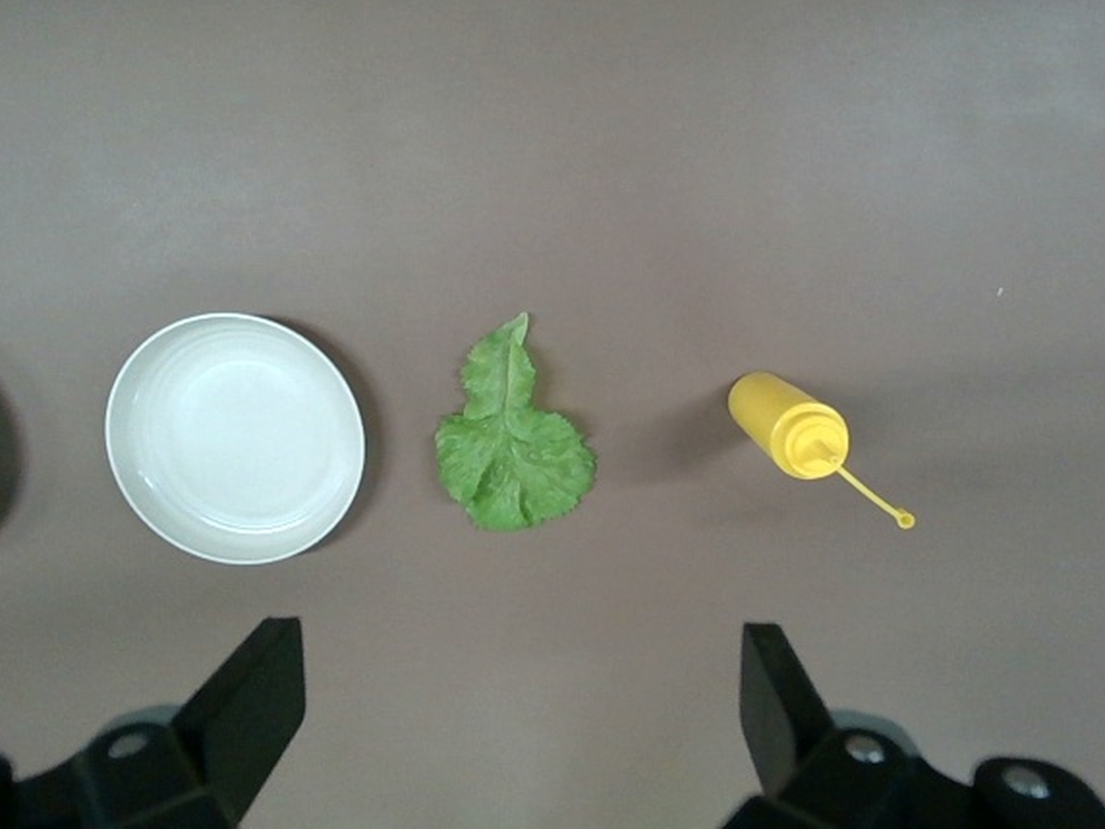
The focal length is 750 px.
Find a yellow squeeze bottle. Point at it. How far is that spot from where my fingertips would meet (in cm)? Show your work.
Where the fingertips would meet: at (529, 640), depth ≈ 16.4 cm
Yellow squeeze bottle: at (794, 428), depth ≈ 44.0 cm
Ahead = object depth - fingertip depth = 44.0 - 16.4 = 27.6 cm
Right of the fingertips ≈ 13.8 cm
Down from the fingertips ≈ -2.5 cm
Distance = √(ahead² + right² + down²) = √(27.6² + 13.8² + (-2.5)²) = 31.0 cm
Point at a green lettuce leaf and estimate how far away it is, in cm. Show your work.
Location: (516, 462)
Edges: (467, 361), (543, 520)
Apparent size = √((543 - 467)² + (520 - 361)²) = 176 px
True size ≈ 13.9 cm
Depth = focal length · true size / apparent size = 750 · 13.9 / 176 = 59.2 cm
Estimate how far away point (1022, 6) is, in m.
0.54
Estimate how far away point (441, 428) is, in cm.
58.4
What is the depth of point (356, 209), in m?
0.56
